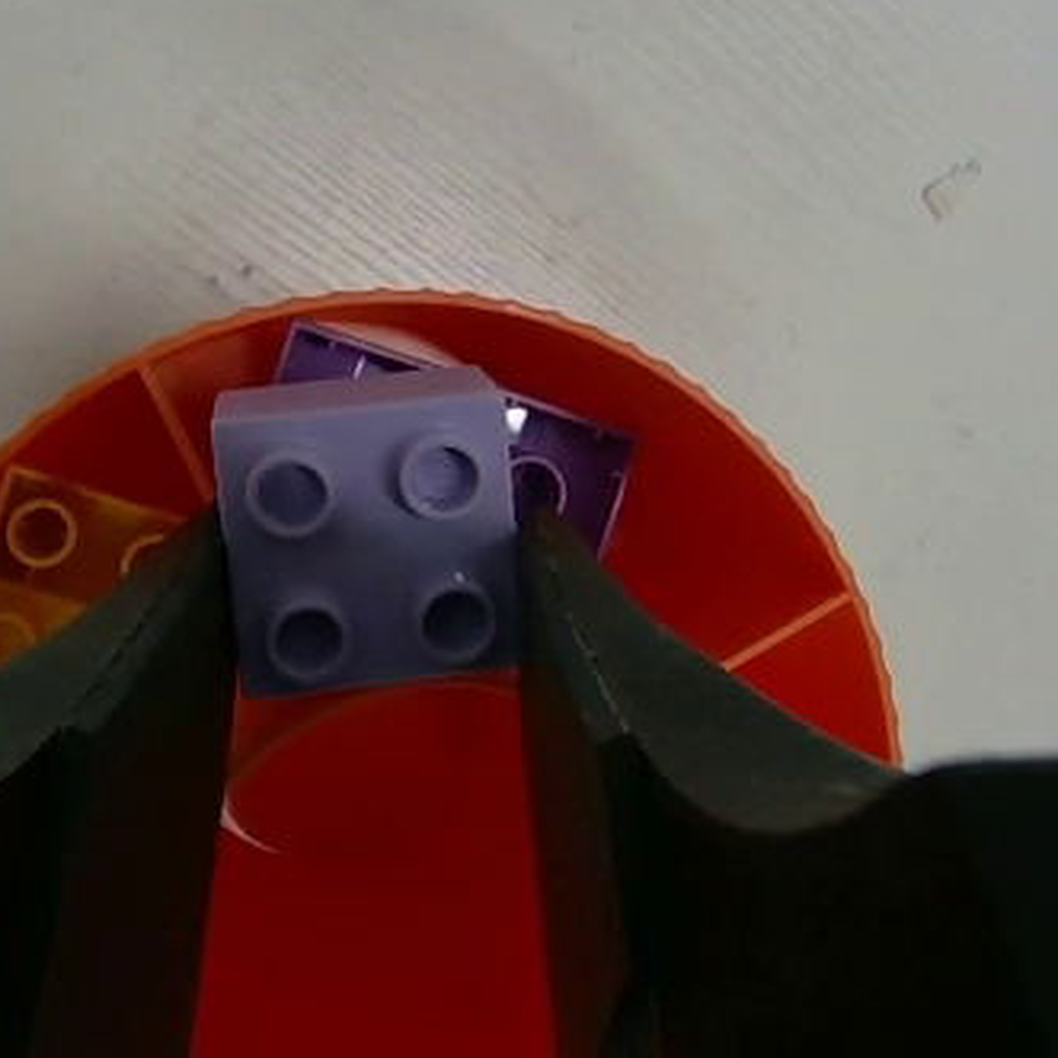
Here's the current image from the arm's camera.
- width across the purple brick located at (x=365, y=487): 30 millimetres.
